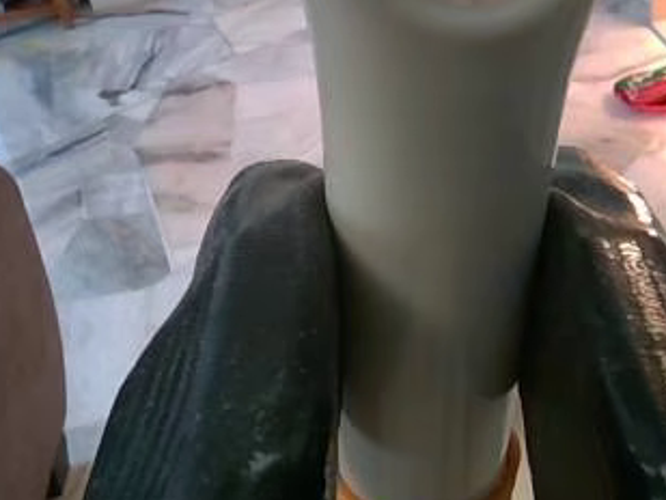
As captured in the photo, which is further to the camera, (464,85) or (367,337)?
(367,337)

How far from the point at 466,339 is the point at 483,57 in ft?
0.104

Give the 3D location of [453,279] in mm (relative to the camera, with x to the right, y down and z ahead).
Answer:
(11, 2, 79)

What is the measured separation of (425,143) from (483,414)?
3.8 cm

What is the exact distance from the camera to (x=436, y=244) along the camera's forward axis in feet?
0.251

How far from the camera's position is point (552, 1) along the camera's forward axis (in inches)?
2.49

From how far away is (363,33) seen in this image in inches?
2.55

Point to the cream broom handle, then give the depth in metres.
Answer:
(458, 89), 0.066 metres

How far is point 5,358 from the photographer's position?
916 mm

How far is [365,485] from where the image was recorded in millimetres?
105

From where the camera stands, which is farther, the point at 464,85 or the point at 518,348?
the point at 518,348

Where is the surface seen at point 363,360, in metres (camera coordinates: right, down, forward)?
(0.003, 0.011, 0.090)

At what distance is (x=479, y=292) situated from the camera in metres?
0.081

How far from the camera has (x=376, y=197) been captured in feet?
0.248

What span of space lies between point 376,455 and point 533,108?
0.047m

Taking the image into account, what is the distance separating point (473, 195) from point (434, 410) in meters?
0.029

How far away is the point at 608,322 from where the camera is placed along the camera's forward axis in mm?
68
